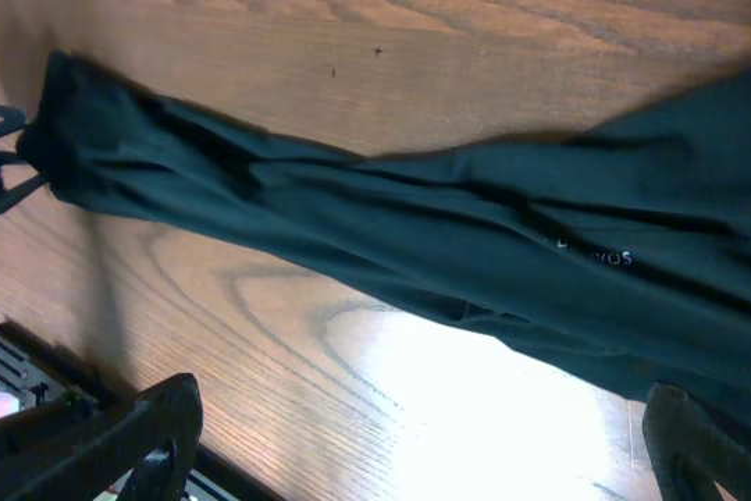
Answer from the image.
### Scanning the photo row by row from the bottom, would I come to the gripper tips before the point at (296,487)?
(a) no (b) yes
a

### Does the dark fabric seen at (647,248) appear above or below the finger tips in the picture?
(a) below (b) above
b

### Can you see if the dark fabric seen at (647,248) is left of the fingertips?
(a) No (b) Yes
a

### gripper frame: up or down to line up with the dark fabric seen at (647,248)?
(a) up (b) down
b

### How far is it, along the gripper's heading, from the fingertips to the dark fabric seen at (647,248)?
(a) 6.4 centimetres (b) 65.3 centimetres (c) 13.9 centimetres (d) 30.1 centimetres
c

